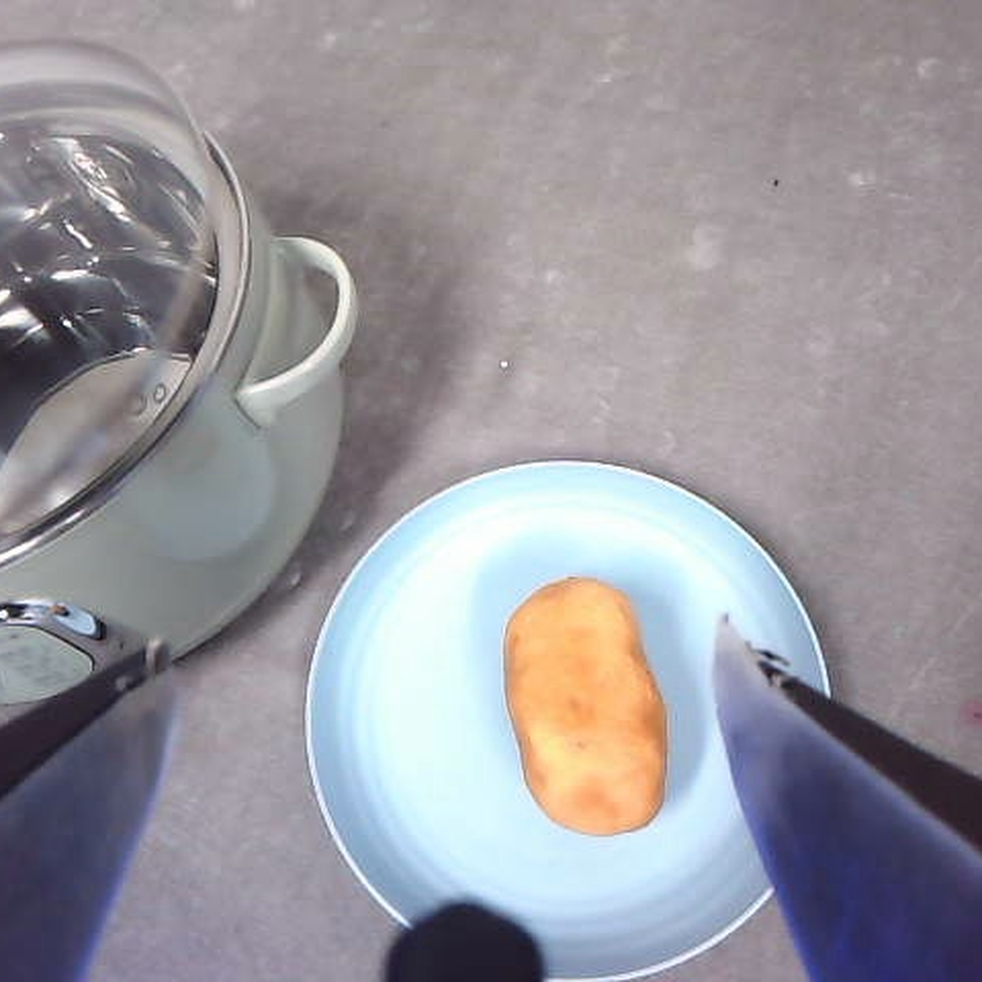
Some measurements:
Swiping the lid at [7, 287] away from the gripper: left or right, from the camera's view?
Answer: left
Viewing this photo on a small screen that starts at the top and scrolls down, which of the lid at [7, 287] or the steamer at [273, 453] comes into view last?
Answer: the steamer
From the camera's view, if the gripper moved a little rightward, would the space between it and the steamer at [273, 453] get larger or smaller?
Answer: larger
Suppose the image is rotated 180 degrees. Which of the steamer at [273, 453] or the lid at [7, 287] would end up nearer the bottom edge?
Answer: the lid
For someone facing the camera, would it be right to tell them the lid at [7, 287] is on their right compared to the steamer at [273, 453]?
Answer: yes
